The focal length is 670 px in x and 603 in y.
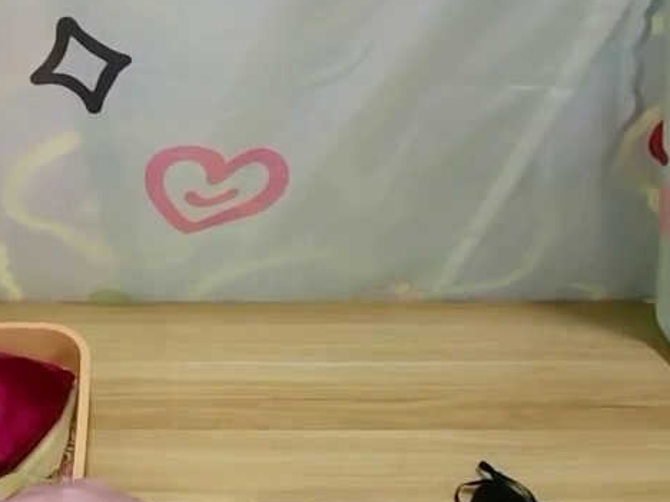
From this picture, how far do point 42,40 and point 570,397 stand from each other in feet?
1.813

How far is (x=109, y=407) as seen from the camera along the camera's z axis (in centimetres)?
56.6

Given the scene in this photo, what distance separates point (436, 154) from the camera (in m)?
0.604

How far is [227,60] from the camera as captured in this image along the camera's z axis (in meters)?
0.500

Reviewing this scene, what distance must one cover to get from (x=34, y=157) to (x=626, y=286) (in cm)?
59.8

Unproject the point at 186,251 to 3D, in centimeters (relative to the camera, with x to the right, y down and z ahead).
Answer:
(-14.3, -0.1, 64.6)

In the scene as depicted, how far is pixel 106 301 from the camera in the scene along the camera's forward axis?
2.287ft

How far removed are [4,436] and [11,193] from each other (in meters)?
0.239

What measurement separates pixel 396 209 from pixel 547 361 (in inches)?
8.88

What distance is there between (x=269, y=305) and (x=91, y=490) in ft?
1.270

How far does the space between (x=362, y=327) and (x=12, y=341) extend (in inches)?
13.77

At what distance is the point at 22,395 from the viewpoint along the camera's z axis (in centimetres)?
48.0

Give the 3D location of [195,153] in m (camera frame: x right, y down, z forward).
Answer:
(-0.113, -0.088, 0.553)

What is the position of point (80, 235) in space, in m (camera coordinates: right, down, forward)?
(-0.236, -0.019, 0.607)

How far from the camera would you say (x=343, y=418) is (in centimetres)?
59.2

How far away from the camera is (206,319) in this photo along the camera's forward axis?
27.30 inches

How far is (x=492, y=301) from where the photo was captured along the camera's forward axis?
2.535 ft

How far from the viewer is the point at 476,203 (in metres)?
0.657
